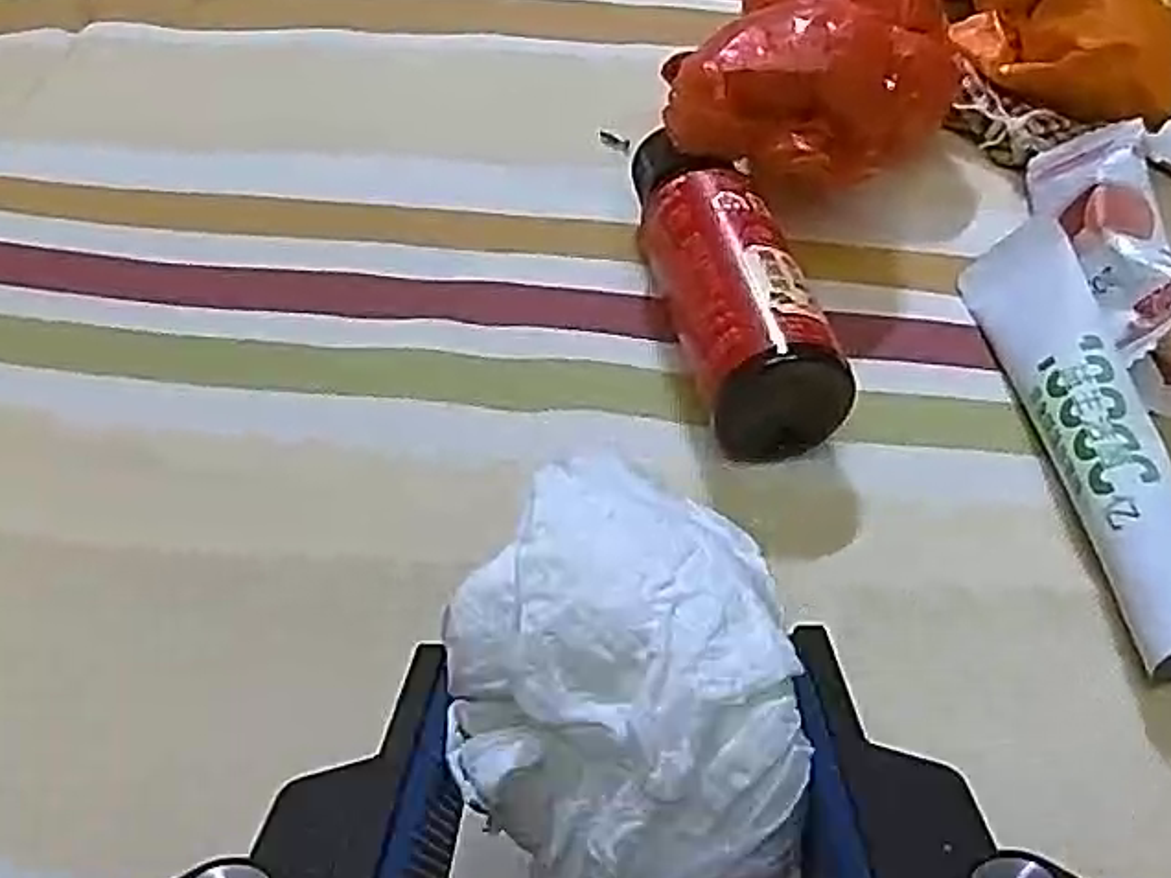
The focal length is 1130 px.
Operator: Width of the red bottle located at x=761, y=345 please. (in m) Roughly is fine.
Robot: about 0.02 m
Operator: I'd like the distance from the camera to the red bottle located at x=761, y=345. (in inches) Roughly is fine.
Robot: about 7 in
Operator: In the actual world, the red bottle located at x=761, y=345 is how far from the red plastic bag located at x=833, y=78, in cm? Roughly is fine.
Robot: about 6 cm
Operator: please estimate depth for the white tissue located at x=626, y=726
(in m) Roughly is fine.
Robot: about 0.09 m
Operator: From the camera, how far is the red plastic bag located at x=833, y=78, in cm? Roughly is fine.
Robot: about 20 cm
